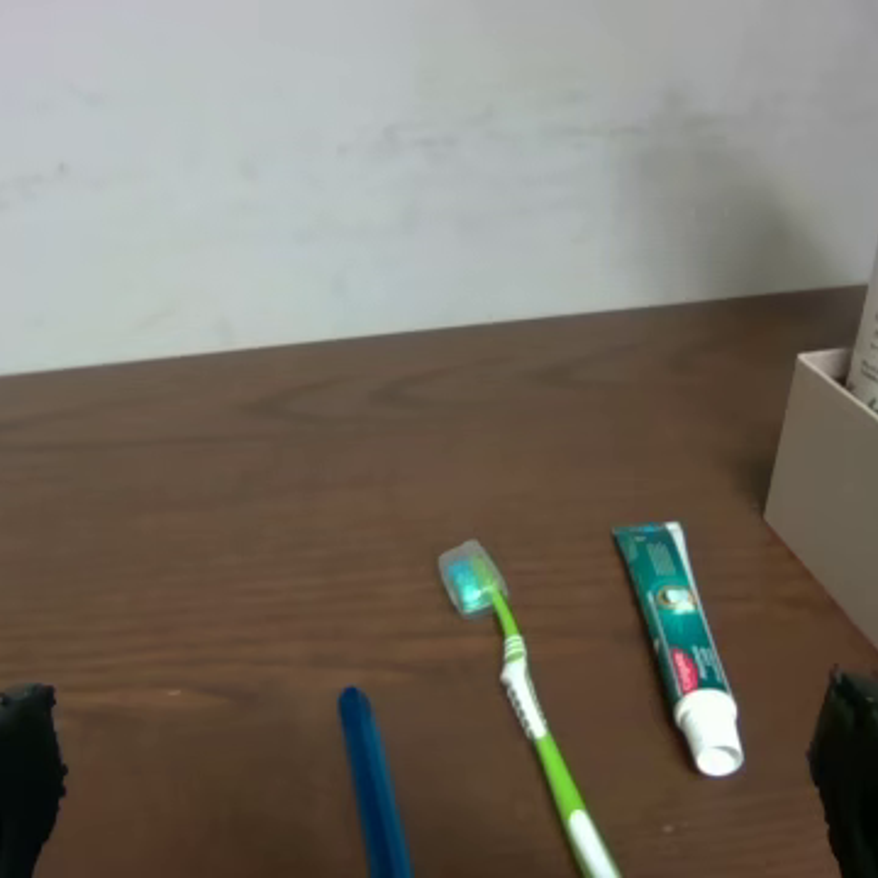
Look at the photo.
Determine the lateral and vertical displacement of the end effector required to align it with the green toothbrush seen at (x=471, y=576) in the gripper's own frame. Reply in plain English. Go 23 mm to the right and 143 mm down.
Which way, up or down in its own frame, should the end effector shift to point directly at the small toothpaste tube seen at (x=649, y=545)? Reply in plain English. You'd move down.
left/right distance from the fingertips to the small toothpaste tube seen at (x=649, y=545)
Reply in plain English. That's 106 mm to the right.
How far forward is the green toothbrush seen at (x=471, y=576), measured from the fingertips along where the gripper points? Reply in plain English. Looks like 228 mm.
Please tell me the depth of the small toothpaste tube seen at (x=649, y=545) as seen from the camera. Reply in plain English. Roughly 367 mm.
